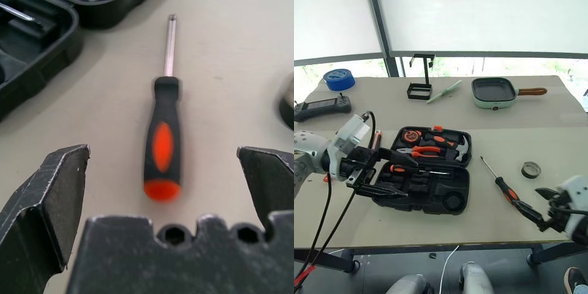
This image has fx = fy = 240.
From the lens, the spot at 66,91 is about 0.197m away.
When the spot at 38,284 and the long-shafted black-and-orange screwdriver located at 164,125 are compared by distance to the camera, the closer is the spot at 38,284.
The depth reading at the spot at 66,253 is 0.070m.
